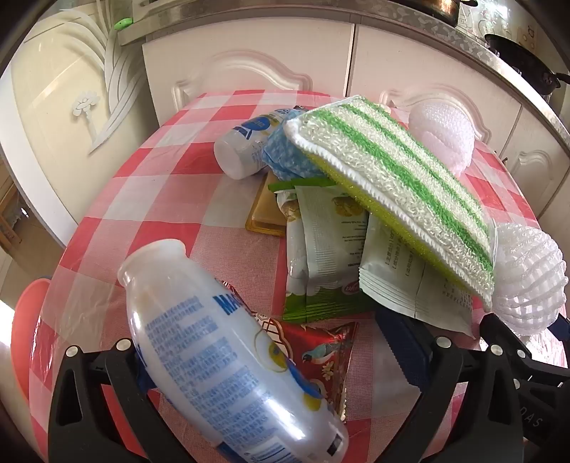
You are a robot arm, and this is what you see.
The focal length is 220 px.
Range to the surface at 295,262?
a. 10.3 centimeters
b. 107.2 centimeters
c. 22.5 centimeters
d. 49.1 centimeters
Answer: a
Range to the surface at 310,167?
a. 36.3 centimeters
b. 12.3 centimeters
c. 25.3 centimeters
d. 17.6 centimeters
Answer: b
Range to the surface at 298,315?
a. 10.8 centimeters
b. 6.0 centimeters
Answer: a
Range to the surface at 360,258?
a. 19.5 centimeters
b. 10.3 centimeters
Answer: b
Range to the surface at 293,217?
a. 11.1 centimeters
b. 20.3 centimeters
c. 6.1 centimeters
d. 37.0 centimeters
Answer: a
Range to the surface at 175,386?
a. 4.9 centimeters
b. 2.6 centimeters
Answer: a
